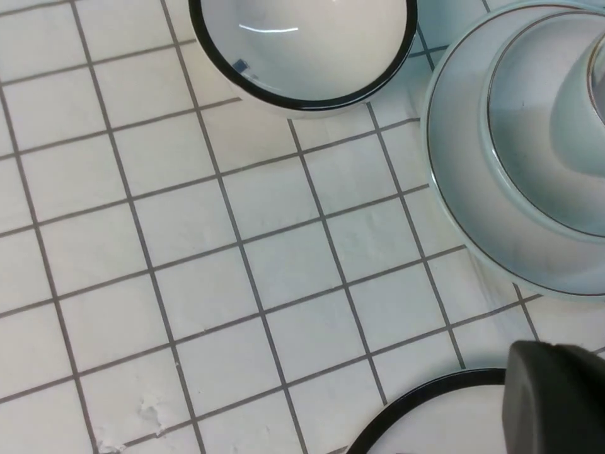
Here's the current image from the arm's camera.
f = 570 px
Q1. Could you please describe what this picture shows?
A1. Several pieces of pale crockery, some with dark rims, sit on a white tiled surface with dark grid lines, with part of a black gripper at the lower right.

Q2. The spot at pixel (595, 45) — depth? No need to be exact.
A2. 258 mm

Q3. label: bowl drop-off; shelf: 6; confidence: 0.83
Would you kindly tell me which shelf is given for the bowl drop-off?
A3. Shelf 6

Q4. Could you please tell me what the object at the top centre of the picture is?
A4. A white bowl with a black rim

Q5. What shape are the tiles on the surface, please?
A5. The tiles are square.

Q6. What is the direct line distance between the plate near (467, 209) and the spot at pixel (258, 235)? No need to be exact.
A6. 115 mm

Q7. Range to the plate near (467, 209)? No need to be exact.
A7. 306 mm

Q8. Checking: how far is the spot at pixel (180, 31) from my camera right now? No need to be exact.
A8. 325 mm

